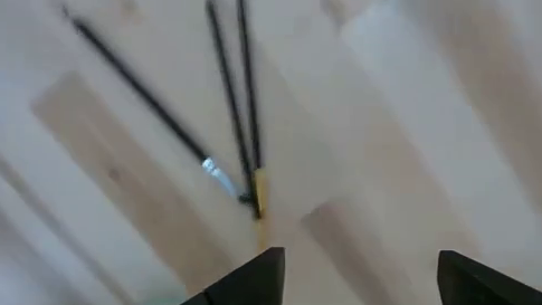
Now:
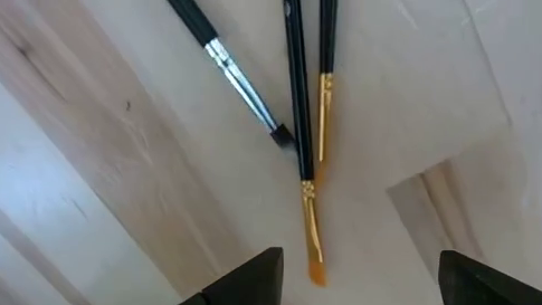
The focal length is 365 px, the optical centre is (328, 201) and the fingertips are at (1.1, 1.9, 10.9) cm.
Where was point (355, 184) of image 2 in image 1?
[283, 218]
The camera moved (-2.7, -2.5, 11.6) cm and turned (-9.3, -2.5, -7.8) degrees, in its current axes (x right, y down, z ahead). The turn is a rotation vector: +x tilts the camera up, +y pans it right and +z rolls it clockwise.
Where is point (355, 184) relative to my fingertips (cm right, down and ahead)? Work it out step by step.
Same point in image 1: (283, 218)
Lens distortion: small
With the camera's turn undone = (283, 218) rotated by (9.3, 2.5, 7.8) degrees = (301, 154)
Shift in x = 301 - 355 = -54 px
Pixels from centre = 301 - 328 = -27 px
Depth = (focal length * move right - pixels from centre * move ahead) / shift = (365 * (-2.7) - (-27) * 11.6) / (-54) = (-985.5 - (-313.2)) / (-54) = -672.3 / (-54) = 12.4 cm
Right of the camera = (x - centre x) * depth / focal length = (355 - 328) * 12.4 / 365 = 0.9 cm
Down from the camera = (y - centre y) * depth / focal length = (184 - 201) * 12.4 / 365 = -0.6 cm
From the fingertips = (right, down, depth) - fingertips = (0.9, -0.6, 12.4) - (1.1, 1.9, 10.9) = (-0.2, -2.5, 1.5) cm
Between the fingers? no
